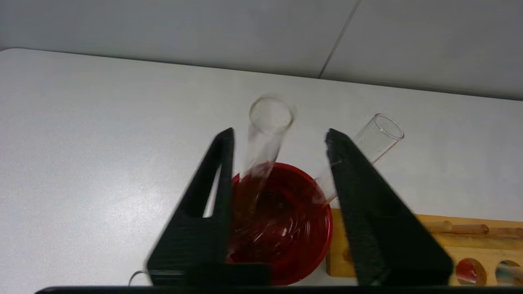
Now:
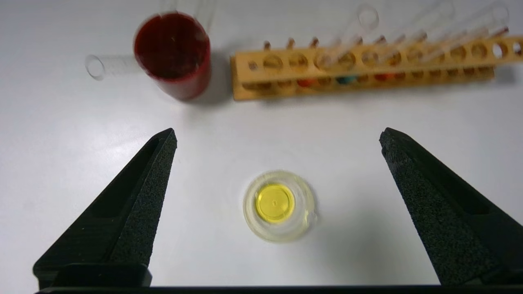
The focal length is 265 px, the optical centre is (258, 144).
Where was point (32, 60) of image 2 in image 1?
[67, 169]
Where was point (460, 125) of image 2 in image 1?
out of view
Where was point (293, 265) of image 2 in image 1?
out of view
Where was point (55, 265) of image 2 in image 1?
on the gripper
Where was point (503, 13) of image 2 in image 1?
out of view
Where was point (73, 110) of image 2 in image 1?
[97, 249]
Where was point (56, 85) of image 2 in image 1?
[86, 208]
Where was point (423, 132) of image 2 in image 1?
out of view
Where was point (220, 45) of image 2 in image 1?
hidden
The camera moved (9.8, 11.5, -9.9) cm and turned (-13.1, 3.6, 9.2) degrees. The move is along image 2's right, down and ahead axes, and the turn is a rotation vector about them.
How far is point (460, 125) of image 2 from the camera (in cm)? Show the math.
In image 1: out of view, so can't triangulate
Estimated depth: about 41.3 cm
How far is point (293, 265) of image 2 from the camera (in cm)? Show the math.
In image 1: out of view, so can't triangulate
Estimated depth: about 36.1 cm
